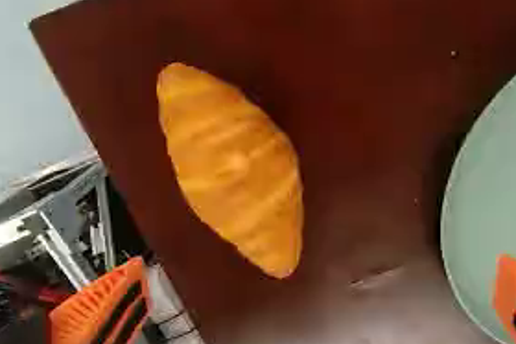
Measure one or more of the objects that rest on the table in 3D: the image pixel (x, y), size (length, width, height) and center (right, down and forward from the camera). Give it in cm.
- orange croissant: [234, 168], [13.9, 6.4, 4.5], [-0.8, -0.2, 27.0] cm

